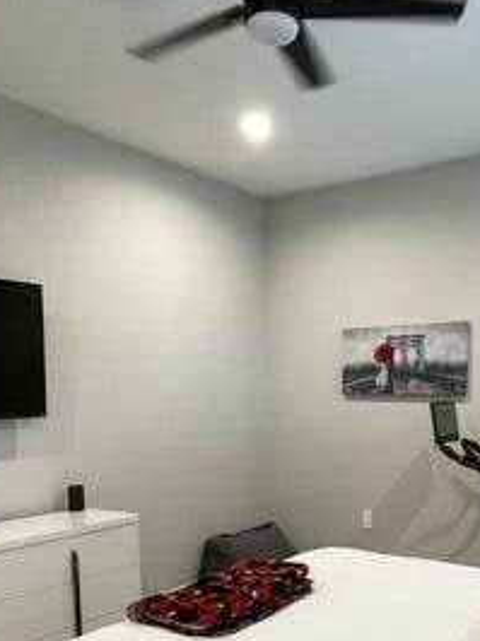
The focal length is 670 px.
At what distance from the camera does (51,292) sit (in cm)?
369

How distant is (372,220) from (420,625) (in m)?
3.11

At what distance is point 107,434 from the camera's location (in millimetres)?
3847

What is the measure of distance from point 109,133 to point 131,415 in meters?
1.53

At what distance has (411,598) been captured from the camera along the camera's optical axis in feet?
6.79

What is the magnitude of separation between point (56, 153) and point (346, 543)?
9.50 feet

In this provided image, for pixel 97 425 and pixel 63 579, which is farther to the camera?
pixel 97 425

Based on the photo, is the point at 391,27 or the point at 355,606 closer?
the point at 355,606

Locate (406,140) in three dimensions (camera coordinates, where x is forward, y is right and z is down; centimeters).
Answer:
(396, 95, -95)

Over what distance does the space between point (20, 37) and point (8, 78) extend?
39 cm

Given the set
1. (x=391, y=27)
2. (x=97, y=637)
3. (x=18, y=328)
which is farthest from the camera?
(x=18, y=328)

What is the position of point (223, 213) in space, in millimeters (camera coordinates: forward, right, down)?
(4729, -82, -645)

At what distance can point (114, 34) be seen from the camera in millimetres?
3006

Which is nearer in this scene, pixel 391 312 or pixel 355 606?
pixel 355 606

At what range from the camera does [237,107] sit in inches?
141

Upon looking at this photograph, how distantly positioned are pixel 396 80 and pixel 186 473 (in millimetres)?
2507

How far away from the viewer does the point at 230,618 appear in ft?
6.12

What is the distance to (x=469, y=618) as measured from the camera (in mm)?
1870

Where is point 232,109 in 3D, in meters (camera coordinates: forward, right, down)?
(3.61, -0.01, -0.97)

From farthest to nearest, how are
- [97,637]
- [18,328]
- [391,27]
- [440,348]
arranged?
1. [440,348]
2. [18,328]
3. [391,27]
4. [97,637]

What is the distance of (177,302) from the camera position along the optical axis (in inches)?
171

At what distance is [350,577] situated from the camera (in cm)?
236

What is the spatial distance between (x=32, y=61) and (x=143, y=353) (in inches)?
61.0
